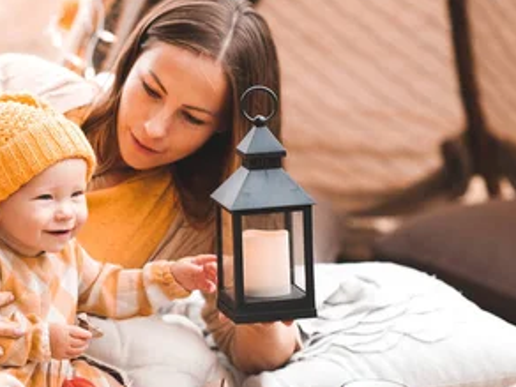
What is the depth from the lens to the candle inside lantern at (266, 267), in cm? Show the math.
Edge pixels: (266, 230), (266, 298)
Real span across the view ≈ 11.5 cm
Span in the image = 298 - 230 = 68 px
Focal length ≈ 1330 px
Depth = focal length × real span / span in the image = 1330 × 11.5 / 68 = 224.9 cm
